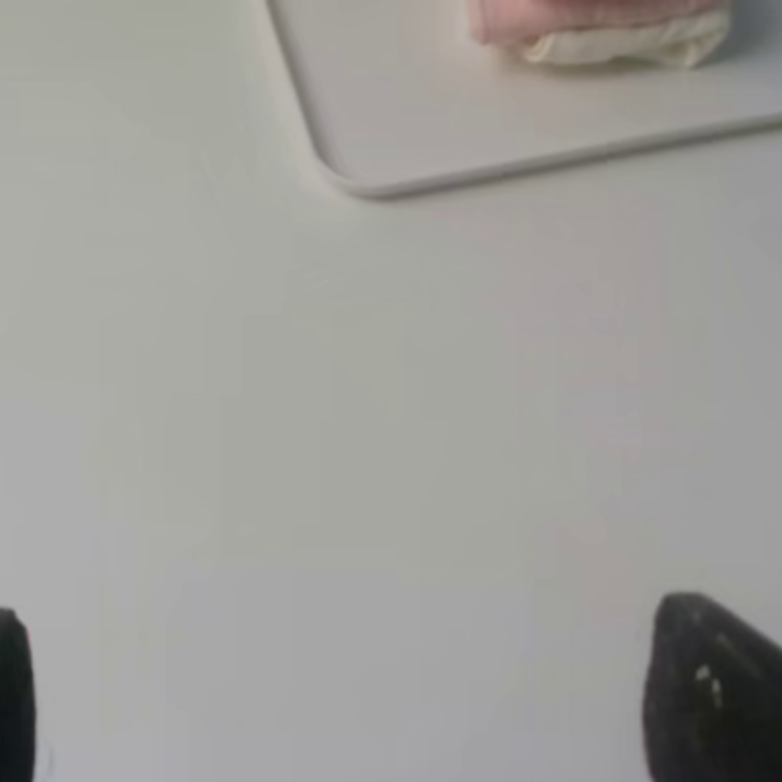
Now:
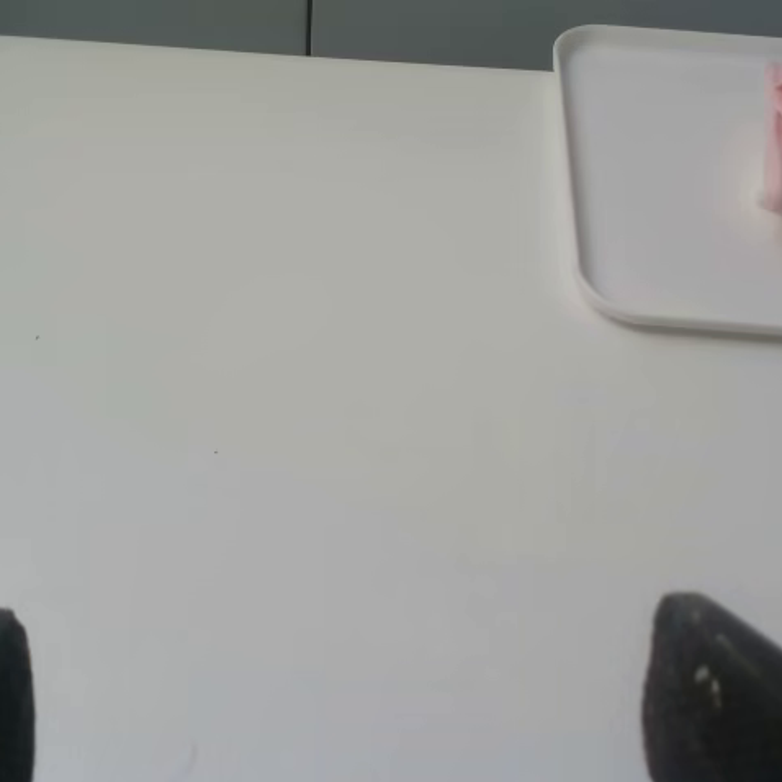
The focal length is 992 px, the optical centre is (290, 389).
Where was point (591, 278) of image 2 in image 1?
[328, 159]
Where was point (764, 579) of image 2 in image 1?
[550, 416]
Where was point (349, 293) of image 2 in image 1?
[90, 239]
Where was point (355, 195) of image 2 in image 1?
[70, 128]
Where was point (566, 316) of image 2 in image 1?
[314, 204]
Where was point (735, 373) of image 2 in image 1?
[483, 219]
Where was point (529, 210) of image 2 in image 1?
[252, 100]
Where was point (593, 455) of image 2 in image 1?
[370, 341]
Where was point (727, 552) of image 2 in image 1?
[511, 399]
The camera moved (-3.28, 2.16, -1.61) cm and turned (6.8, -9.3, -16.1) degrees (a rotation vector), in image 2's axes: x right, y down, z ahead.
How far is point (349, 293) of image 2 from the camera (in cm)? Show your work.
In image 1: (90, 239)
Lens distortion: small
Without the rotation = (90, 239) rotated by (-6.8, 9.3, 16.1) degrees = (285, 332)
Shift in x = 285 − 349 = -64 px
Pixels from centre = 285 − 290 = -5 px
Depth = (focal length × move right − pixels from centre × move ahead) / shift = (992 × (-3.28) − (-5) × (-1.61)) / (-64) = (-3253.76 − 8.05) / (-64) = -3261.81 / (-64) = 51.0 cm
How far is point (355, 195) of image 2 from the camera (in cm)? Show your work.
In image 1: (70, 128)
Lens distortion: small
Without the rotation = (70, 128) rotated by (-6.8, 9.3, 16.1) degrees = (297, 226)
Shift in x = 297 − 355 = -58 px
Pixels from centre = 297 − 290 = 7 px
Depth = (focal length × move right − pixels from centre × move ahead) / shift = (992 × (-3.28) − 7 × (-1.61)) / (-58) = (-3253.76 − (-11.27)) / (-58) = -3242.49 / (-58) = 55.9 cm
